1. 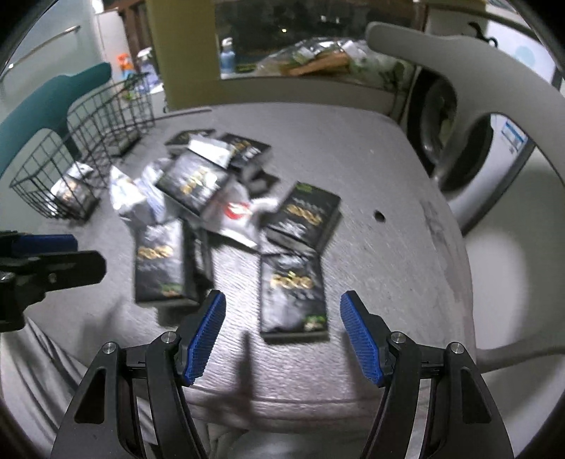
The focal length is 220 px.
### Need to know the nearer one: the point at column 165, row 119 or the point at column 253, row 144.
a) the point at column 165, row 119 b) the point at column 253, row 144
b

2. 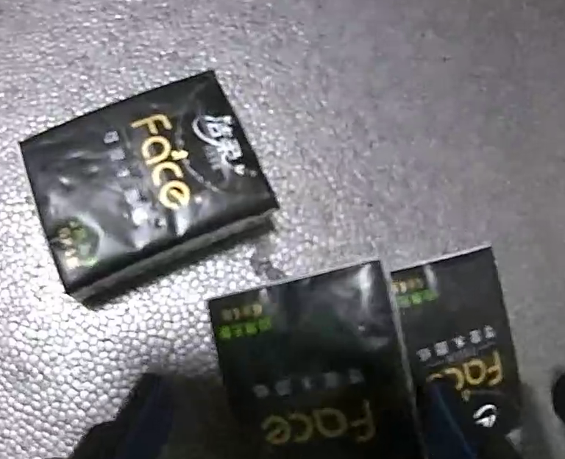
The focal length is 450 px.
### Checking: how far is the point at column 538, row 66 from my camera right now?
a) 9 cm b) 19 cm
b

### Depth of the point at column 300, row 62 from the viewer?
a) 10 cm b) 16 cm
b

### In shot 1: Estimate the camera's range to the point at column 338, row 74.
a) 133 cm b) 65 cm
b

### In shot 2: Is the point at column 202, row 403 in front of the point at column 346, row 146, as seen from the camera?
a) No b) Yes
b

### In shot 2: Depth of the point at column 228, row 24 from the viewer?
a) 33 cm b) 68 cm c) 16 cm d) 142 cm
c

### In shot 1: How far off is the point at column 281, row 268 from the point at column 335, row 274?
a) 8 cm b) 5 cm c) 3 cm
b

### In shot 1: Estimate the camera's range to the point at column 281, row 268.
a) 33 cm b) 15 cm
b

